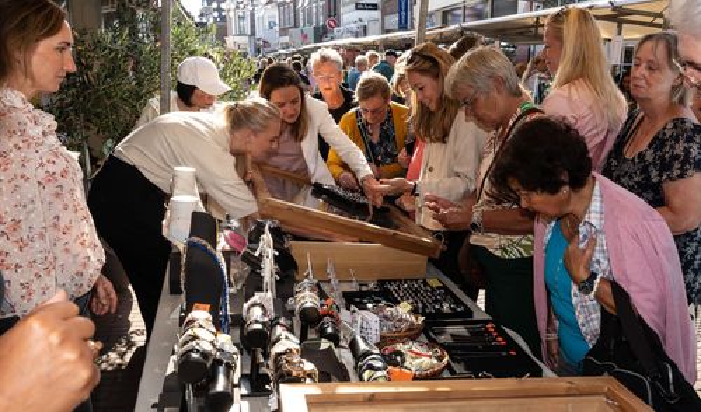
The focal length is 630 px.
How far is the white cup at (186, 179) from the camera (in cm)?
213.5
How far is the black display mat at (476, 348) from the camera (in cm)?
188.7
